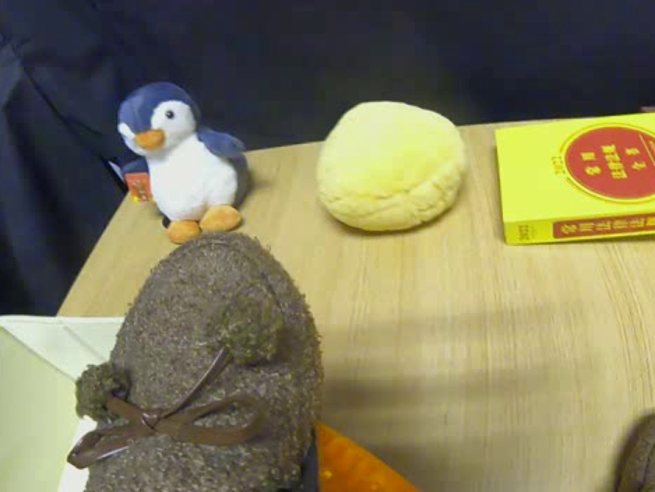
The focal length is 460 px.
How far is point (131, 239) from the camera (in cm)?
65.3
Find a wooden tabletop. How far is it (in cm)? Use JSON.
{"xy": [503, 351], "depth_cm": 37.2}
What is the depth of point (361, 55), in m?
0.646
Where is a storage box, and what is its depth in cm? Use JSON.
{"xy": [0, 449], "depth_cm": 31.3}
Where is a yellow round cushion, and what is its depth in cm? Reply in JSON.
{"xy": [390, 164], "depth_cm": 44.6}
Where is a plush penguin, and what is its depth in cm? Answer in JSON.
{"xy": [179, 161], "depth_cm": 55.7}
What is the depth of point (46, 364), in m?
0.371
